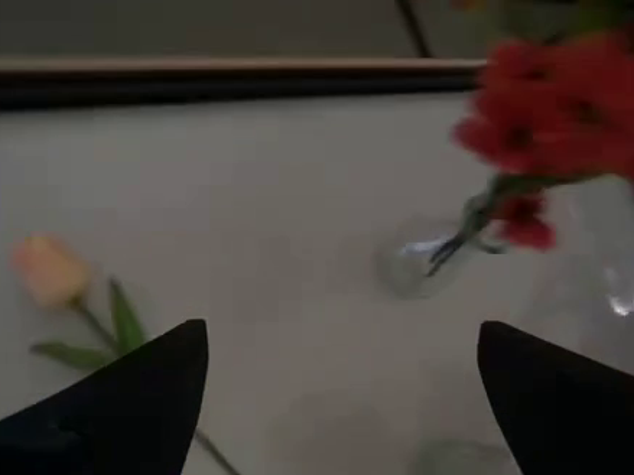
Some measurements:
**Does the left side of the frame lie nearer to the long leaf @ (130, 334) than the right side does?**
yes

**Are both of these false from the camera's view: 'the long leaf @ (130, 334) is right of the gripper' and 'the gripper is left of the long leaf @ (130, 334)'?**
yes

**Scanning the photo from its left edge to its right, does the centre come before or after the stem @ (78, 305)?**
after

